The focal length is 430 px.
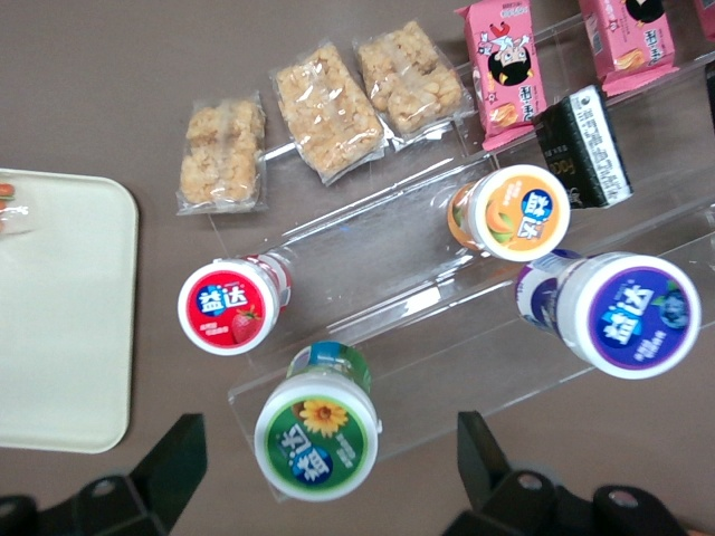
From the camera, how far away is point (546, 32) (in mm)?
394

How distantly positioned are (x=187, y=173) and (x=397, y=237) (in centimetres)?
19.3

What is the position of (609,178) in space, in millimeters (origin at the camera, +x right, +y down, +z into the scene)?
(154, -57, 267)

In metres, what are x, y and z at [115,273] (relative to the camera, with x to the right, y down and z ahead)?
(-0.237, 0.004, 0.411)

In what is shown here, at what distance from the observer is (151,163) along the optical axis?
0.405 metres

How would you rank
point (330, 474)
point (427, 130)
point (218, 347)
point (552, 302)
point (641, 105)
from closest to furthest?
point (330, 474) → point (552, 302) → point (218, 347) → point (427, 130) → point (641, 105)

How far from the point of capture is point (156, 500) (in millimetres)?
107

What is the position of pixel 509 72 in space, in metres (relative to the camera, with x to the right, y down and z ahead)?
(0.116, -0.154, 0.335)

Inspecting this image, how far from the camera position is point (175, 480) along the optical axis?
0.117 metres

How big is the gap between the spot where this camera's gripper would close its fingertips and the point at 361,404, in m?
0.034

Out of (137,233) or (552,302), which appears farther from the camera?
(137,233)

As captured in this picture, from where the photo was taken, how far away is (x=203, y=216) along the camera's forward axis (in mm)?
410

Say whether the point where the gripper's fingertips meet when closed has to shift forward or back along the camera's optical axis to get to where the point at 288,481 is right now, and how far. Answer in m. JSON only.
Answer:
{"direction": "forward", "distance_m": 0.033}

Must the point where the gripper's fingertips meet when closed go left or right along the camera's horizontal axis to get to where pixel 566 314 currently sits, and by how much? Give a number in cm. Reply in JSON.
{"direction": "right", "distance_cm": 10.2}

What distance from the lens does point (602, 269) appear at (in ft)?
0.609

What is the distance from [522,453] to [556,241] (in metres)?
0.278

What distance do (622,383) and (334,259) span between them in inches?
12.25

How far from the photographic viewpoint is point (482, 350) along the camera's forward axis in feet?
1.379

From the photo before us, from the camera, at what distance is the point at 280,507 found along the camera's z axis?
43.4 centimetres

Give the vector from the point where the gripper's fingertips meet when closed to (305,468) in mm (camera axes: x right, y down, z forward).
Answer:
(-15, 34, 32)

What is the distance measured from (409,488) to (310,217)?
0.289 meters

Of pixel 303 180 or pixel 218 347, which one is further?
pixel 303 180

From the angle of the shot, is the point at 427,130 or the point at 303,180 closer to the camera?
the point at 427,130

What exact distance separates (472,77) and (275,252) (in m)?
0.236

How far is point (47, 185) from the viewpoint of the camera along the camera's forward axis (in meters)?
0.404

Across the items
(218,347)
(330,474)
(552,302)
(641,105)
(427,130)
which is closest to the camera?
(330,474)

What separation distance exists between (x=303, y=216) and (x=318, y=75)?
0.125 metres
